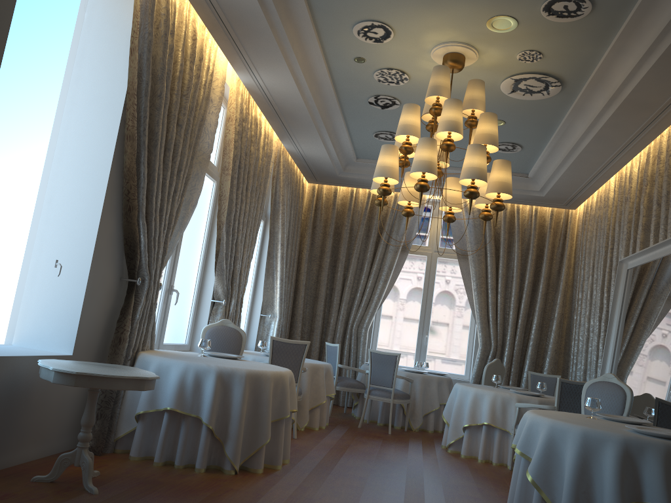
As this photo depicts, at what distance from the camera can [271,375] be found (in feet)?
16.5

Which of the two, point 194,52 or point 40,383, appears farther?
point 194,52

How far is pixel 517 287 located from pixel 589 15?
5929mm

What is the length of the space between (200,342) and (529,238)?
7149 mm

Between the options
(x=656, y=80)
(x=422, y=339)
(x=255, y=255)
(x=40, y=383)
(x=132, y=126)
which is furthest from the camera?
(x=422, y=339)

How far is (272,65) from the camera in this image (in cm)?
645

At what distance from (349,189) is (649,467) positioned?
807cm

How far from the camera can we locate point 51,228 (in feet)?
15.7

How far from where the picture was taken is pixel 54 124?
4956 mm

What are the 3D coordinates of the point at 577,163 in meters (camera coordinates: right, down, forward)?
(3.39, -1.23, 8.13)

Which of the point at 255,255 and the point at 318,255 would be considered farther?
the point at 318,255

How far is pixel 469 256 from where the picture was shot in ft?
34.6

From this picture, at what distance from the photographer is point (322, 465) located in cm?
543

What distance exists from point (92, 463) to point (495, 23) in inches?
197

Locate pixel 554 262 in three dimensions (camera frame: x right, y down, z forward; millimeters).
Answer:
(3979, 197, 10580)

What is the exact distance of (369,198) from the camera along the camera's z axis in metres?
11.1

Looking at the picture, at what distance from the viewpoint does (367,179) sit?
1041 cm

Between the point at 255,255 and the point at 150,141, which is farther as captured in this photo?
the point at 255,255

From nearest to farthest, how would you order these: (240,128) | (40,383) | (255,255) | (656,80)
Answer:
(40,383) < (656,80) < (240,128) < (255,255)

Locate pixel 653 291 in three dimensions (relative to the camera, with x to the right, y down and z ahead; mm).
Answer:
(3337, 423, 6095)

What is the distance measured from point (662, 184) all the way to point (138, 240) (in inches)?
228

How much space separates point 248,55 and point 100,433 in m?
4.05

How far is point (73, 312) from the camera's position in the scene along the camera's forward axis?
4.65 metres
